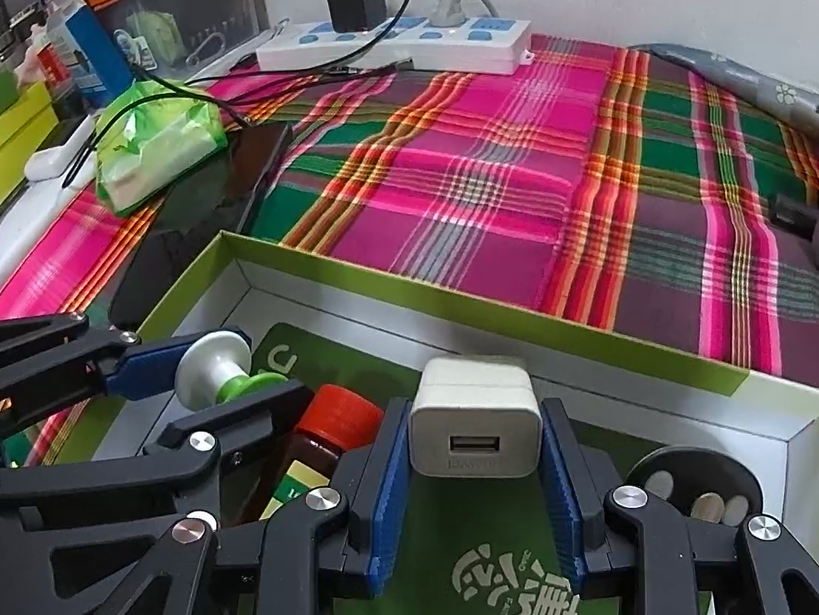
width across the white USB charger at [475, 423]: 0.032 m.
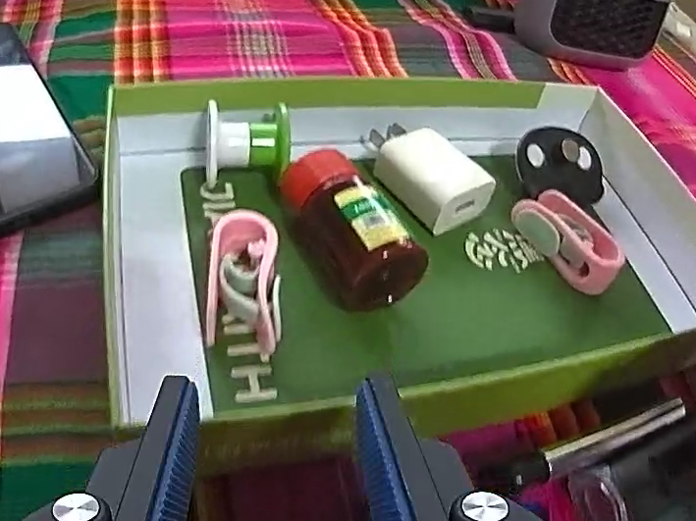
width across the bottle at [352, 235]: 0.033 m.
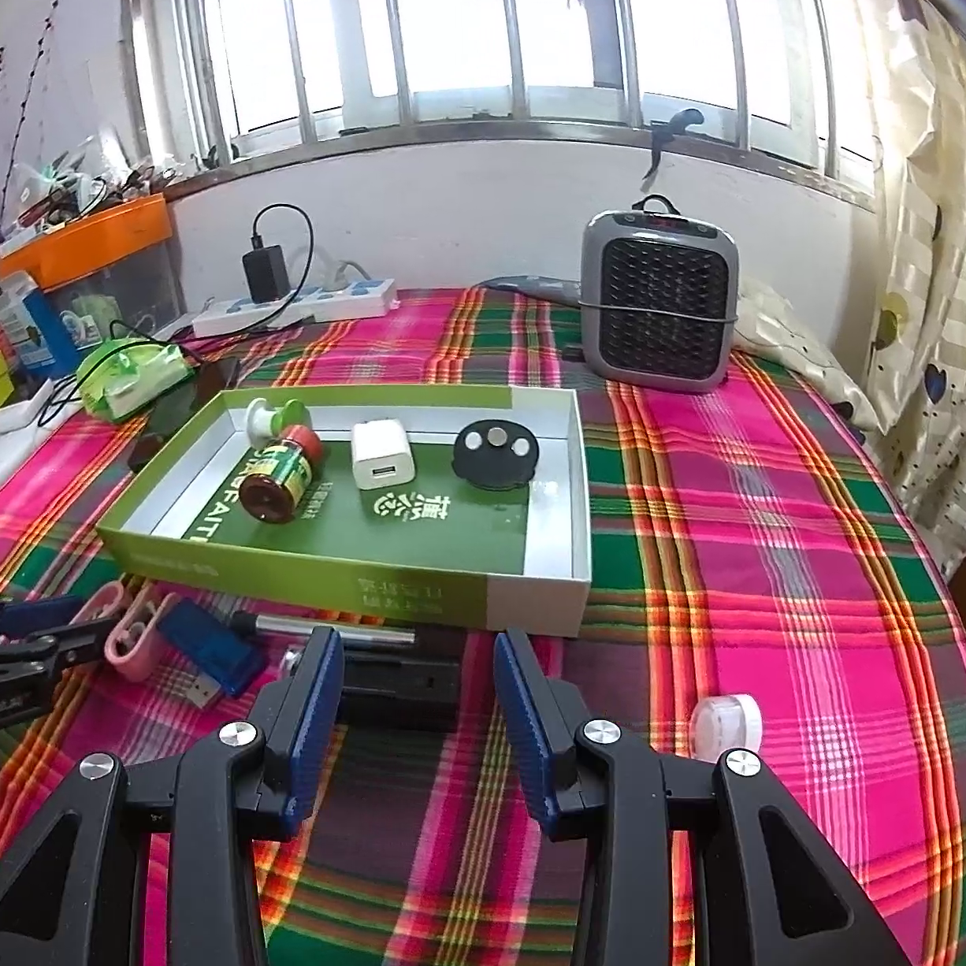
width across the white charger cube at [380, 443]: 0.032 m.
